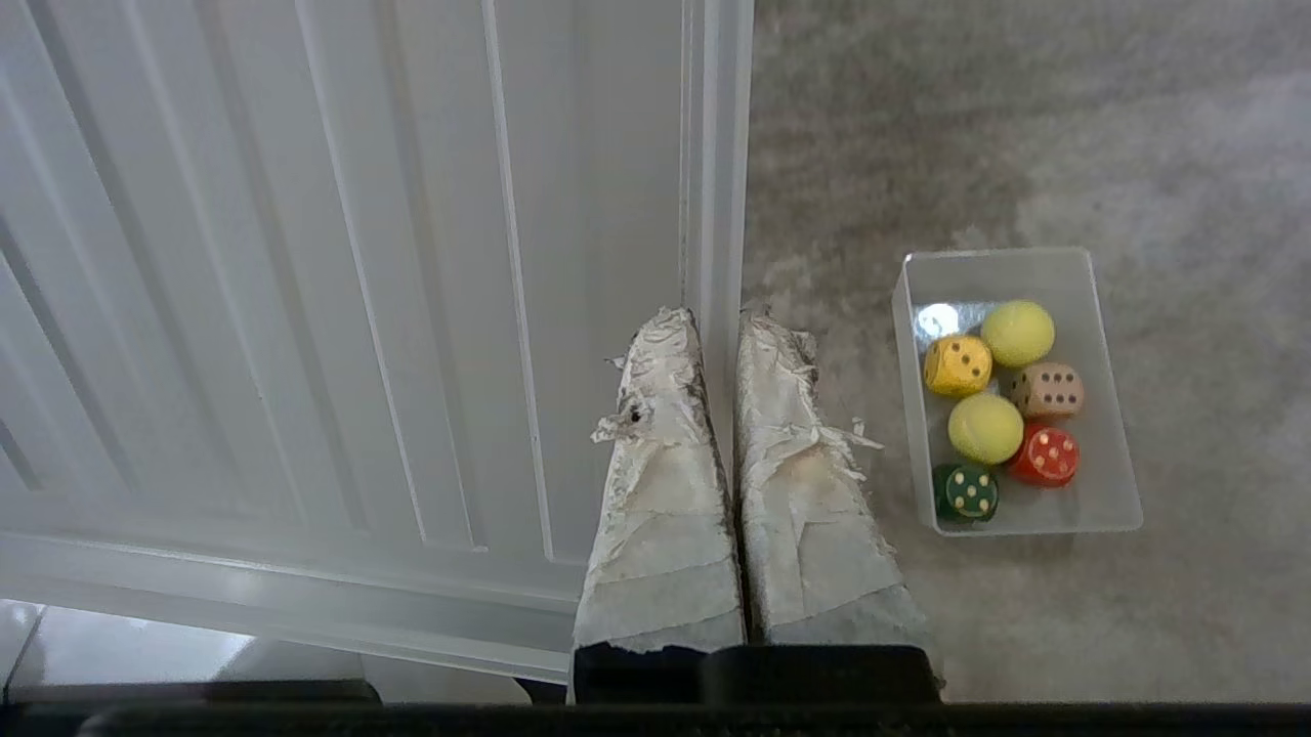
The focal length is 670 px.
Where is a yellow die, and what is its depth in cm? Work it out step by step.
Pixel: (957, 366)
Edge pixels: (958, 335), (958, 398)
Apparent size = 398 − 335 = 63 px
Actual size ≈ 6.1 cm
Distance from the camera = focal length × actual size ÷ apparent size = 670 × 6.1 ÷ 63 = 64.9 cm
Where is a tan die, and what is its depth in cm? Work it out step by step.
Pixel: (1048, 388)
Edge pixels: (1045, 362), (1048, 418)
Apparent size = √((1048 − 1045)² + (418 − 362)²) = 56 px
Actual size ≈ 5.3 cm
Distance from the camera = focal length × actual size ÷ apparent size = 670 × 5.3 ÷ 56 = 63.4 cm
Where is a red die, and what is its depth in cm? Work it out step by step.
Pixel: (1045, 454)
Edge pixels: (1019, 448), (1077, 467)
Apparent size = √((1077 − 1019)² + (467 − 448)²) = 61 px
Actual size ≈ 5.2 cm
Distance from the camera = focal length × actual size ÷ apparent size = 670 × 5.2 ÷ 61 = 57.1 cm
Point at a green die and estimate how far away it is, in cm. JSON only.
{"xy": [965, 492], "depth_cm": 60.1}
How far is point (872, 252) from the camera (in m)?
0.722
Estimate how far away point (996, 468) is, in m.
0.643
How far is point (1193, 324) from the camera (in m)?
0.685
